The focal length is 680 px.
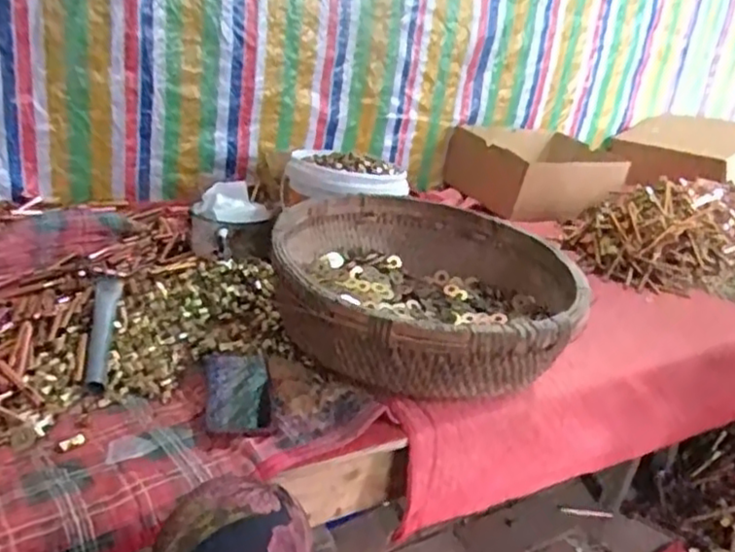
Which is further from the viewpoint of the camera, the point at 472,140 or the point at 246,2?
the point at 472,140

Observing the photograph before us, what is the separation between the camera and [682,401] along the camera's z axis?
3.869 ft

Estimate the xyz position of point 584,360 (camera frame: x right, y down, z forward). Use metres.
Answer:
(0.331, 0.128, 1.036)

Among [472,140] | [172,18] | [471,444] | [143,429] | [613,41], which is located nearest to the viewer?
[143,429]

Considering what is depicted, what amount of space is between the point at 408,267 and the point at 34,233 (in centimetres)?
60.9

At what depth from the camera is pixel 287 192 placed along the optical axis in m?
1.203

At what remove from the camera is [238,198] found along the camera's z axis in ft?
4.098

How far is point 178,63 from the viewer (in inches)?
56.96

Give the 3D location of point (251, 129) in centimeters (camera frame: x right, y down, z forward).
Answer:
(-26.8, -33.8, 157.1)

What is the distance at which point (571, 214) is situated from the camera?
6.091 ft

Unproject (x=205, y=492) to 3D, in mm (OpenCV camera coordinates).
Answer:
(-112, 150, 471)

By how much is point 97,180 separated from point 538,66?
1.310 m

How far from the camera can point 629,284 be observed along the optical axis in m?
1.375

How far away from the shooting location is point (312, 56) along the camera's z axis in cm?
166.2

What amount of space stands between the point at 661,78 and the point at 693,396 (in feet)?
5.081

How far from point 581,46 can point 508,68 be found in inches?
11.85

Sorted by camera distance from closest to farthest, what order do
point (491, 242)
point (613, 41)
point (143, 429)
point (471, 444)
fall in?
point (143, 429)
point (471, 444)
point (491, 242)
point (613, 41)

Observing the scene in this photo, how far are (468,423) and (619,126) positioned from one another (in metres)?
1.809

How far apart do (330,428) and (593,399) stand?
43.4 centimetres

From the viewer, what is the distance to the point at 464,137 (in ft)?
6.091

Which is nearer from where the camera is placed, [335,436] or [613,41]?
[335,436]

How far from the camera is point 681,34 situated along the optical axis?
2348 mm

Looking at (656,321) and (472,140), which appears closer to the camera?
(656,321)
